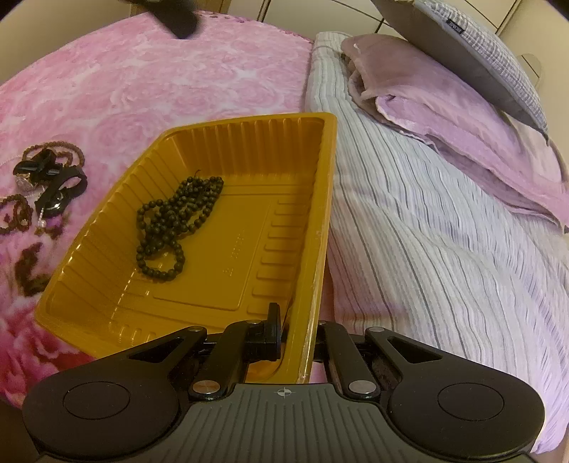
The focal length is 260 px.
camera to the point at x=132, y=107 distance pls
About 14.4 inches
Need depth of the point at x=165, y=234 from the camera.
About 9.4 inches
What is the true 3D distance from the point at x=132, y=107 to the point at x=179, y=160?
About 9.0 inches
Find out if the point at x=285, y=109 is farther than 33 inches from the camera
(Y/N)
N
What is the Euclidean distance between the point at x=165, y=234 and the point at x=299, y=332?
About 7.5 inches
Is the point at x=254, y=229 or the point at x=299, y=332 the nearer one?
The point at x=299, y=332
